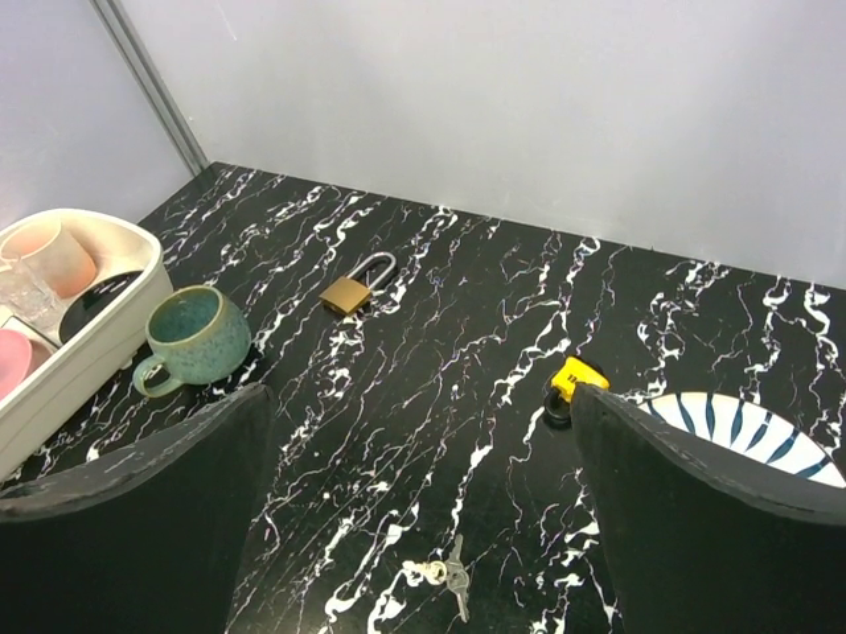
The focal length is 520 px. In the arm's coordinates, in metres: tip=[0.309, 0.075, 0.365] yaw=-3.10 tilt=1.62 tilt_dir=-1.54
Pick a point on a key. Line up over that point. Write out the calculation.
Key: pixel (456, 575)
Where the gripper would land: below the picture
Offset right in the picture ≈ -0.026 m
Offset up in the picture ≈ 0.056 m
Picture right, in the arm's axes = (cos(yaw), sin(yaw)) = (cos(-3.10), sin(-3.10)) = (-0.999, -0.042)
Picture up, in the arm's axes = (-sin(yaw), cos(yaw)) = (0.042, -0.999)
Move = offset right · picture right + offset up · picture up = -0.026 · (-0.999, -0.042) + 0.056 · (0.042, -0.999) = (0.028, -0.055) m
Target = tip + move = (0.309, 0.075) + (0.028, -0.055) = (0.337, 0.020) m
Length of the move = √(0.028² + (-0.055)²) = 0.062 m
Lined up already (within 0.02 m)? 0.062 ≥ 0.02, so no
